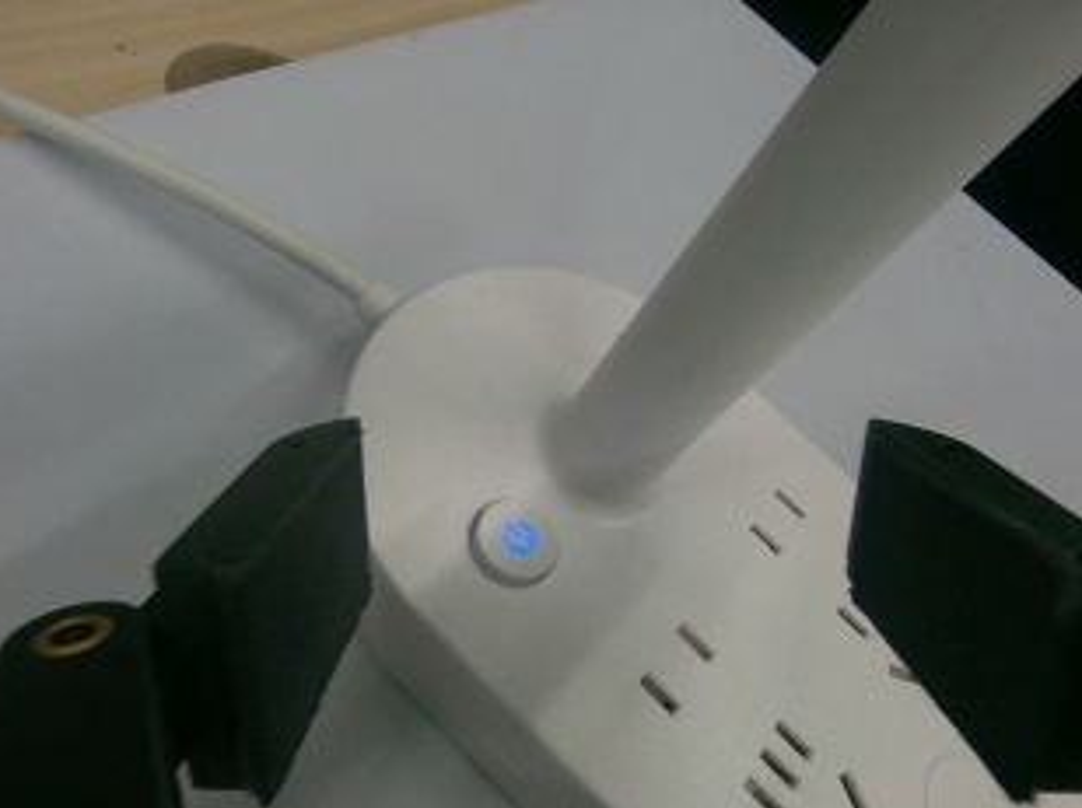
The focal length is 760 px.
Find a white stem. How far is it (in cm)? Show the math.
Location: (835, 211)
Endpoints: (767, 141), (880, 261)
Apparent span = √((880 − 767)² + (261 − 141)²) = 165 px
Real span ≈ 2.1 cm
Depth = focal length × real span ÷ apparent span = 760 × 2.1 ÷ 165 = 9.7 cm
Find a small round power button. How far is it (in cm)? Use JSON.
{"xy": [512, 540], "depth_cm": 13.4}
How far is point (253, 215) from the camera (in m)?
0.172
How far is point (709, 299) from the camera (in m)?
0.107
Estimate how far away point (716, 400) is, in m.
0.121
